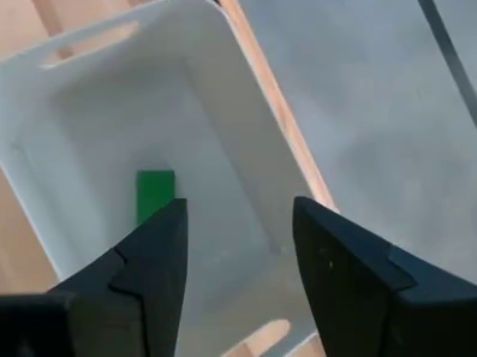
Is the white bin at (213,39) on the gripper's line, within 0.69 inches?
no

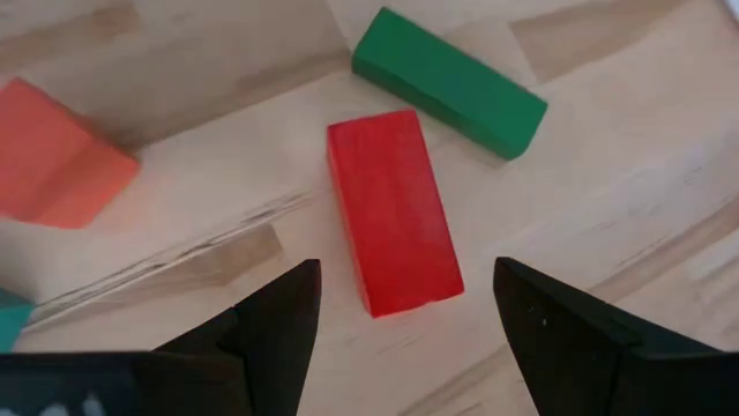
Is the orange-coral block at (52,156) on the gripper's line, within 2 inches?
no

